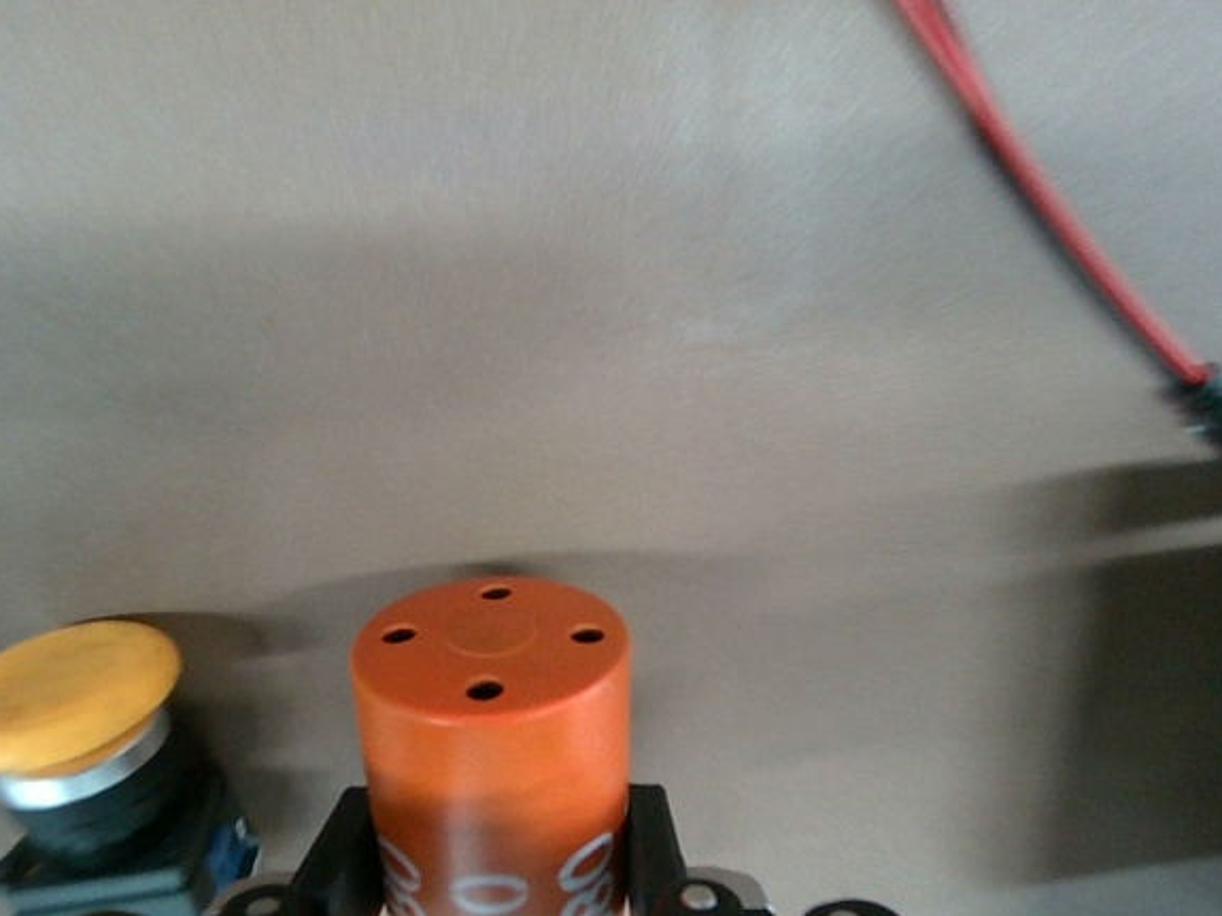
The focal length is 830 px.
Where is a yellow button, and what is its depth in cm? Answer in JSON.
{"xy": [56, 700], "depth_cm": 13.9}
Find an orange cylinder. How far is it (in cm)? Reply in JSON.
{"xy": [491, 681], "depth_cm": 12.6}
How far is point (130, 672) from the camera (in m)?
0.14
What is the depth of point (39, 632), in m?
0.16
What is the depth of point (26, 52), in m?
0.12
